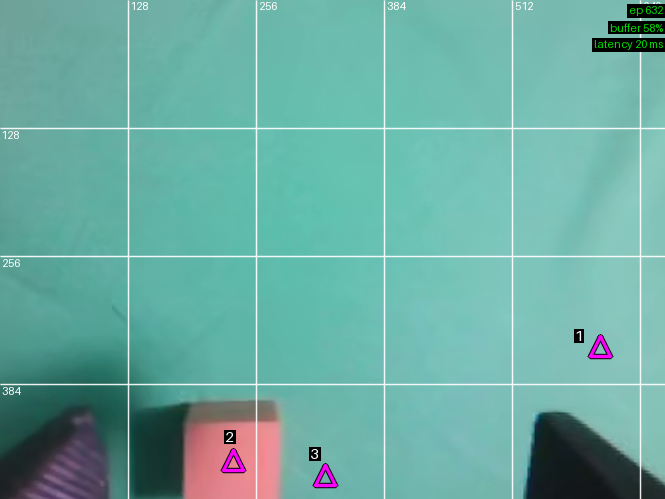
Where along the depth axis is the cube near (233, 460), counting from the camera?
The depth is 218 mm.
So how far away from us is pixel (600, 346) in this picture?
Approximately 260 mm.
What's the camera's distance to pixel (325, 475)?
249 mm.
